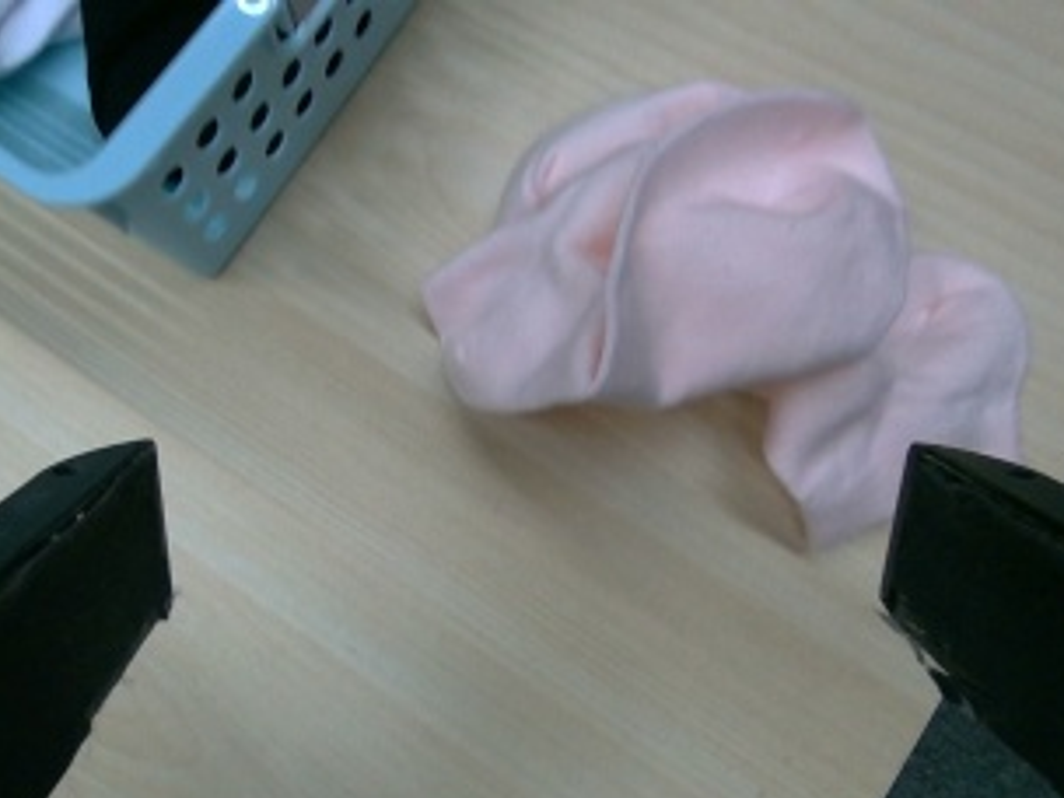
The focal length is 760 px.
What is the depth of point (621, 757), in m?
0.213
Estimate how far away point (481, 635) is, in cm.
22.0
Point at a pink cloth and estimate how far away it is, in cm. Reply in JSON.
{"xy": [694, 267], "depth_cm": 17.6}
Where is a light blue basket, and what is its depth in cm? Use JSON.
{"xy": [183, 176], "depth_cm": 19.0}
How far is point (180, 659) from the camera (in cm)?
22.5
